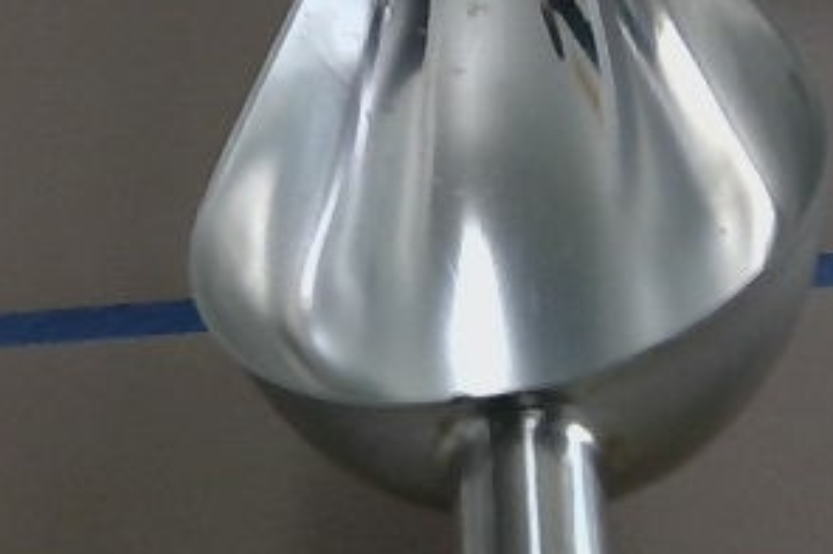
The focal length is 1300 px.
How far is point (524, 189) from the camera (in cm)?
20.2
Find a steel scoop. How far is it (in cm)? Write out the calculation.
Position in the image: (507, 234)
Endpoints: (210, 190), (751, 391)
Size in the image = sqrt((751 - 210)**2 + (391 - 190)**2) = 577 px
Physical size ~ 8.8 cm
Depth = focal length * physical size / size in the image = 1300 * 8.8 / 577 = 19.8 cm
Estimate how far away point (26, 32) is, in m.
0.419
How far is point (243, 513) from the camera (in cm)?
34.1
